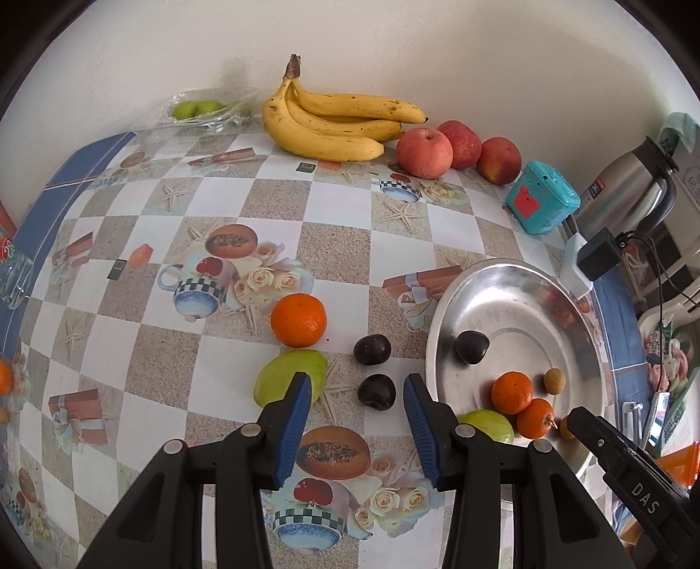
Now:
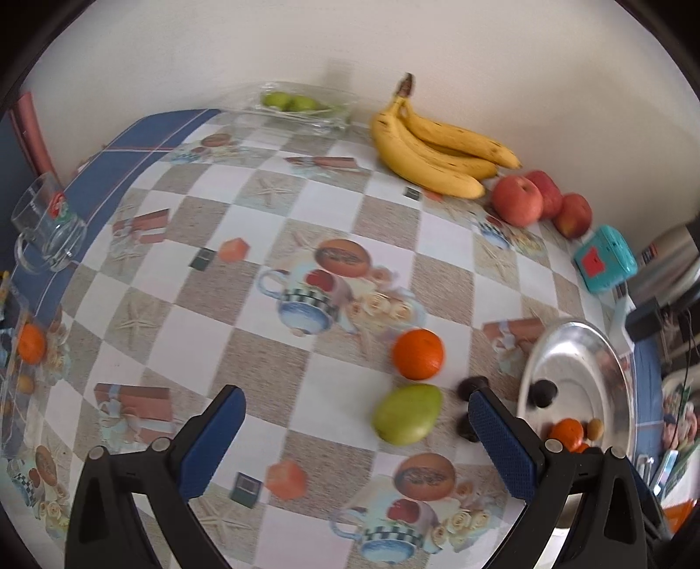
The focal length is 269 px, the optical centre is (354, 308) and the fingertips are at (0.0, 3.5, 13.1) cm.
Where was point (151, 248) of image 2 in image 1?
[80, 270]
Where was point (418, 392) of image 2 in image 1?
[290, 358]
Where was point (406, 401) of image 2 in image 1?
[277, 368]
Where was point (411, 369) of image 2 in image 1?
[285, 335]
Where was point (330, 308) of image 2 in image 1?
[217, 290]
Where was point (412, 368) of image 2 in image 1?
[287, 334]
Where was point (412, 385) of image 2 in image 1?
[289, 353]
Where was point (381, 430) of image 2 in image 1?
[258, 402]
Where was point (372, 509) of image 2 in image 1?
[277, 489]
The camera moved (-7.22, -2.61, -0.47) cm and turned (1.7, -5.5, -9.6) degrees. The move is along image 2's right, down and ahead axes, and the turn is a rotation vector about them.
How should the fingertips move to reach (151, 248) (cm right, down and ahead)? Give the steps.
Match in image 1: (80, 270)
Lens distortion: too large to triangulate
Estimated depth ~ 21.9 cm
Right of the camera ~ -21.4 cm
Down from the camera ~ -6.3 cm
From the fingertips = (right, down, depth) - fingertips = (-21.4, -6.3, 21.9) - (0.0, 3.5, 13.1) = (-21.4, -9.8, 8.8) cm
Would closing now pinch that exact spot? no
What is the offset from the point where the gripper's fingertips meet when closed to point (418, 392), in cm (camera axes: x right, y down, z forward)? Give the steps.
Match in image 1: (290, 358)
Lens distortion: small
Without the rotation = (290, 358) rotated by (-1.7, 5.5, 9.6) degrees = (308, 356)
Shift in x = 308 - 418 = -110 px
Pixels from centre = 308 - 354 = -46 px
Depth = (focal length * move right - pixels from centre * move ahead) / shift = (269 * (-7.22) - (-46) * (-0.47)) / (-110) = (-1942.18 - 21.62) / (-110) = -1963.8 / (-110) = 17.9 cm
Right of the camera ~ 4.4 cm
Down from the camera ~ 5.9 cm
From the fingertips = (right, down, depth) - fingertips = (4.4, 5.9, 17.9) - (0.0, 3.5, 13.1) = (4.4, 2.4, 4.8) cm
Would closing now pinch that exact spot? no
